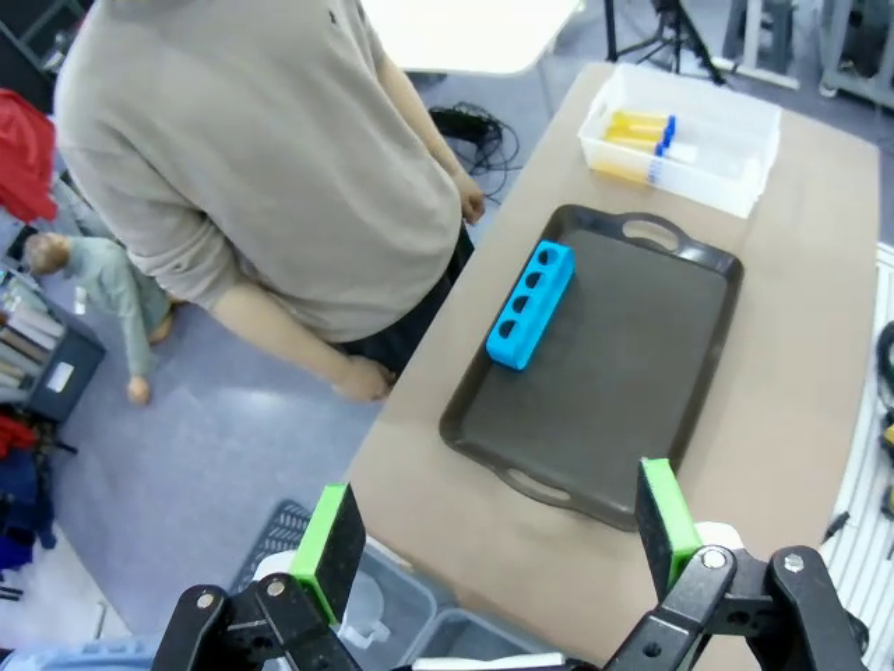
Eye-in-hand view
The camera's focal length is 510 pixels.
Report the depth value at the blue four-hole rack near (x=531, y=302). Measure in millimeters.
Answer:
Around 635mm.
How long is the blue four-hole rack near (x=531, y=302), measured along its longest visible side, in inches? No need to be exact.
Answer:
About 7in, I think.
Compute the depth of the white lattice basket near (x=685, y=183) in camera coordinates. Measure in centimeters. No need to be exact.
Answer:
About 67cm from the camera.
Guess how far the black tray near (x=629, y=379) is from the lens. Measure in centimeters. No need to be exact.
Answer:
Somewhere near 61cm.
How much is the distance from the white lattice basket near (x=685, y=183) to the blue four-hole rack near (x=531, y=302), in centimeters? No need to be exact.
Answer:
Just about 30cm.
